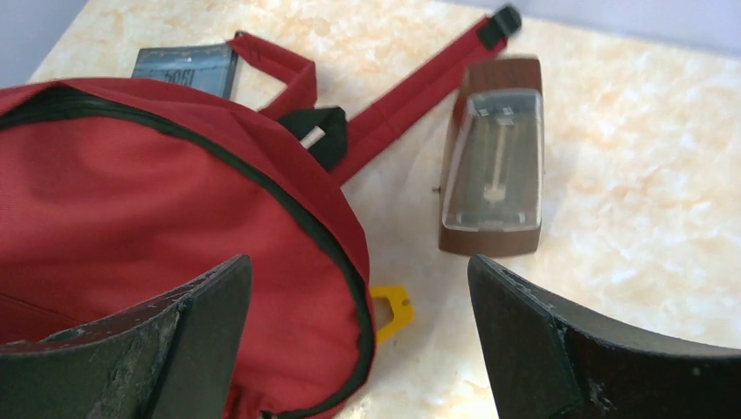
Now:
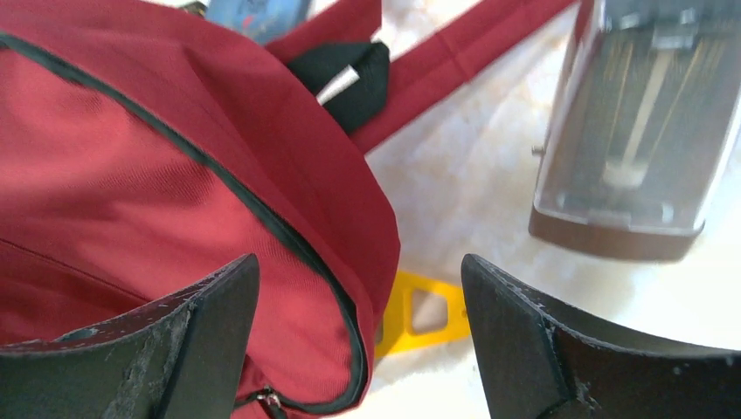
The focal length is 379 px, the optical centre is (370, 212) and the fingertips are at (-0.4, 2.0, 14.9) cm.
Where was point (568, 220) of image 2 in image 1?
[466, 230]
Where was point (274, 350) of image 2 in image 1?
[282, 358]
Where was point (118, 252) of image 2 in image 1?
[129, 294]
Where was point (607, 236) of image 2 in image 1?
[490, 238]
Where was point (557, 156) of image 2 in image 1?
[455, 186]
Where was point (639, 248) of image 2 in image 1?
[510, 245]
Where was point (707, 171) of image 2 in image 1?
[535, 188]
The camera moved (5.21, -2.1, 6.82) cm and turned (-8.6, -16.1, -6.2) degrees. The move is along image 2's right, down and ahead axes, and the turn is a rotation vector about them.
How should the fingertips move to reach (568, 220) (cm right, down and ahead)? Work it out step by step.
Match in image 1: (466, 230)
Lens distortion: small
Without the rotation = (466, 230) rotated by (8.6, 16.1, 6.2) degrees = (592, 189)
Shift in y = 189 − 220 = -31 px
Pixels from centre = 189 − 212 = -23 px
Depth = (focal length × move down − pixels from centre × move ahead) / shift = (379 × (-2.1) − (-23) × 6.82) / (-31) = (-795.9 − (-156.86)) / (-31) = -639.04 / (-31) = 20.6 cm
Right of the camera = (x − centre x) × depth / focal length = (568 − 370) × 20.6 / 379 = 10.8 cm
Down from the camera = (y − centre y) × depth / focal length = (220 − 212) × 20.6 / 379 = 0.4 cm
From the fingertips = (right, down, depth) − fingertips = (10.8, 0.4, 20.6) − (-0.4, 2.0, 14.9) = (11.2, -1.6, 5.7) cm
Between the fingers? no
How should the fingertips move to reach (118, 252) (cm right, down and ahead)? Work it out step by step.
Match in image 1: (129, 294)
Lens distortion: small
Without the rotation = (129, 294) rotated by (8.6, 16.1, 6.2) degrees = (258, 212)
Shift in x = 258 − 118 = 140 px
Pixels from centre = 258 − 370 = -112 px
Depth = (focal length × move right − pixels from centre × move ahead) / shift = (379 × 5.21 − (-112) × 6.82) / 140 = (1974.59 − (-763.84)) / 140 = 2738.43 / 140 = 19.6 cm
Right of the camera ≈ -13.3 cm
Down from the camera ≈ 2.1 cm
From the fingertips = (right, down, depth) − fingertips = (-13.3, 2.1, 19.6) − (-0.4, 2.0, 14.9) = (-12.9, 0.1, 4.7) cm
Between the fingers? no
